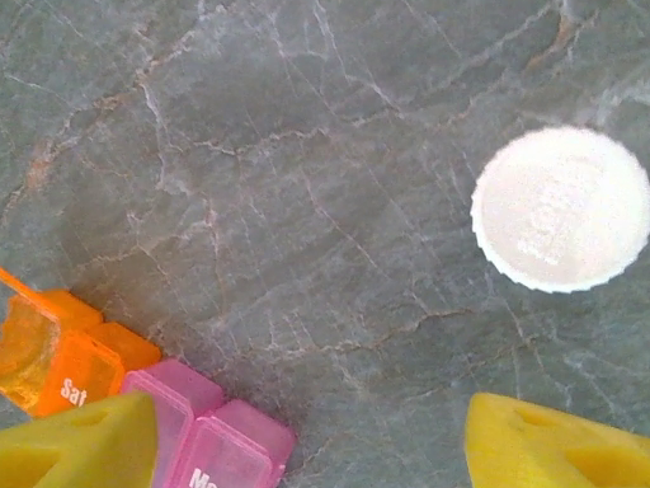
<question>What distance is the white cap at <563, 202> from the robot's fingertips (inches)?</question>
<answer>It measures 3.1 in.</answer>
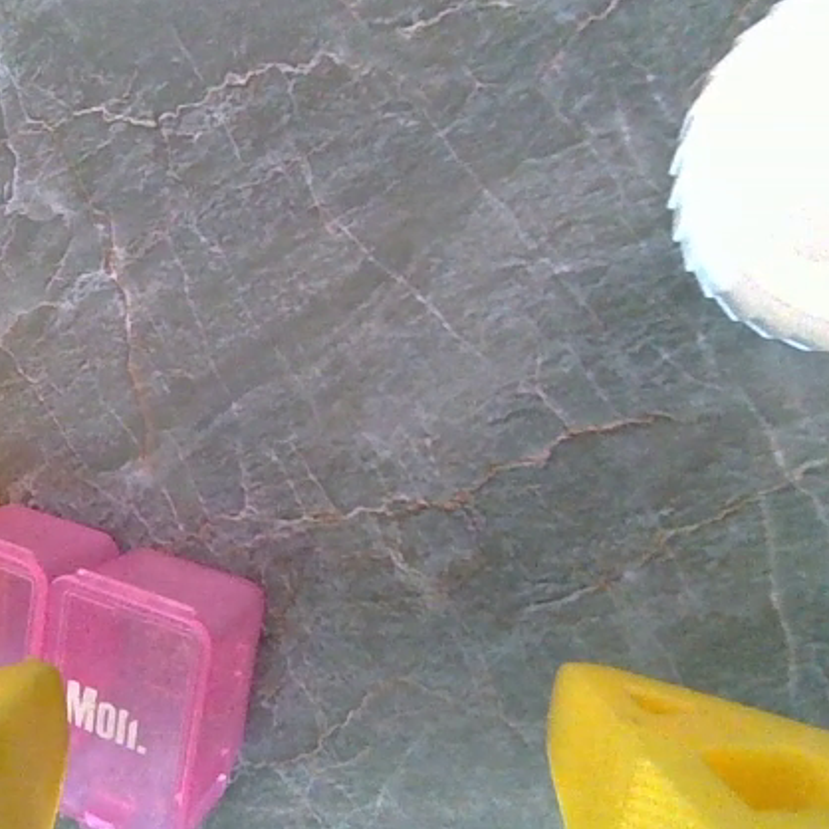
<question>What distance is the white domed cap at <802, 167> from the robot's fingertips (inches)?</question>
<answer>It measures 3.2 in.</answer>
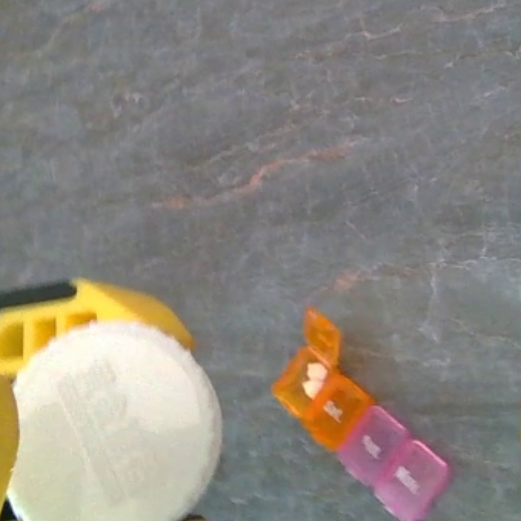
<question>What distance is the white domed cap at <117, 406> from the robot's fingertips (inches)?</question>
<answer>It measures 1.4 in.</answer>
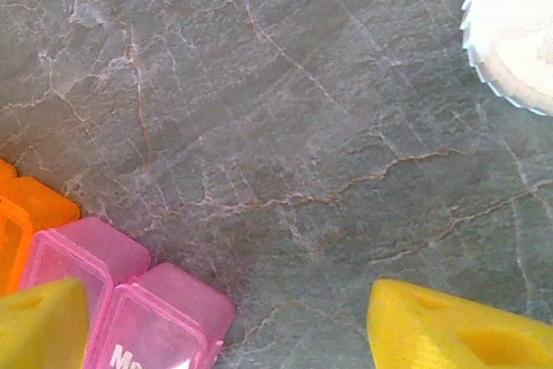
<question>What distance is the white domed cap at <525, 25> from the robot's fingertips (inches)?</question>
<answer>It measures 3.1 in.</answer>
